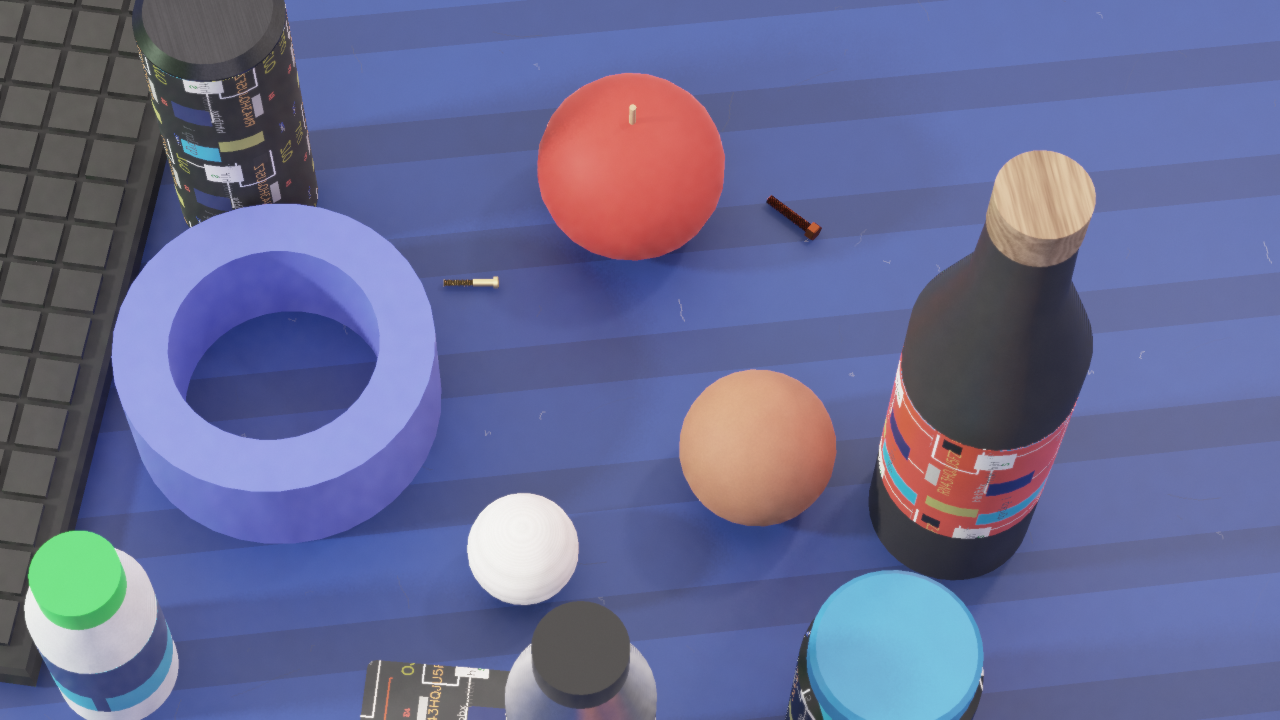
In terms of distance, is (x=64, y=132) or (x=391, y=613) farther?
(x=64, y=132)

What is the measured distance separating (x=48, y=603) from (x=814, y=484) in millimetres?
270

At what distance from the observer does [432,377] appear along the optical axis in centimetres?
97.1

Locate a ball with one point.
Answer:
(523, 549)

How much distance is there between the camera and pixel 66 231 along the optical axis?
40.39 inches

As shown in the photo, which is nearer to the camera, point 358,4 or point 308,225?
point 308,225

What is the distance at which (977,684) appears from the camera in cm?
86.2

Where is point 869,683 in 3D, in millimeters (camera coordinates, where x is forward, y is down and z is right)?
(860, 103, 73)

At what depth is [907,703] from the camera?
0.857 metres

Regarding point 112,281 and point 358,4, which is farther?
point 358,4

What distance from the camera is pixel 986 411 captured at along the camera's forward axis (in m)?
0.859

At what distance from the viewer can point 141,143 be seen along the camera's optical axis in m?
1.044

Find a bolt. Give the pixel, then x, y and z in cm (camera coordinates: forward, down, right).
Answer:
[474,282], at (103.1, -3.0, -6.3)

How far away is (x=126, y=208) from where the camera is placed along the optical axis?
1.031 meters

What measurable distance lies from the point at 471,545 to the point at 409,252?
13.9 cm

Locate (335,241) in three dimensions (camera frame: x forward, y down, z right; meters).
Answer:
(0.987, -0.043, -0.111)

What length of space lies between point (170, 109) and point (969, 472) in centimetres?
30.6

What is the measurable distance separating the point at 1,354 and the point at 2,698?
0.425 feet

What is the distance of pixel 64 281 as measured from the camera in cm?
101.3
